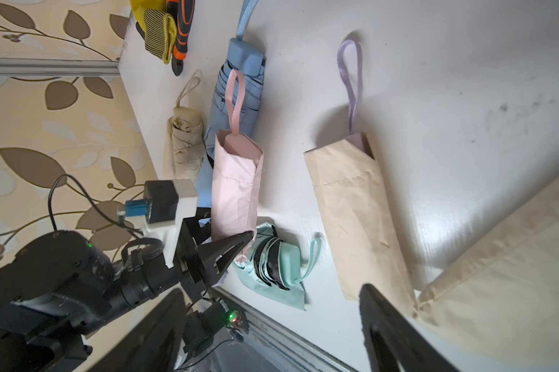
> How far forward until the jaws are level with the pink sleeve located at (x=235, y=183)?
Approx. 5.8 in.
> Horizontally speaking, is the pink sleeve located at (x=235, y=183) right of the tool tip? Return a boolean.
False
